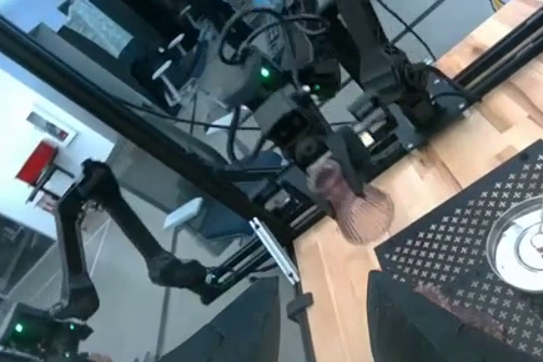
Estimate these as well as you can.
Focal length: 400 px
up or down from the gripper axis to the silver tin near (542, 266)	down
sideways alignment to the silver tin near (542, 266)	right 16.5 centimetres
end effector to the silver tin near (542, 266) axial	15.2 centimetres
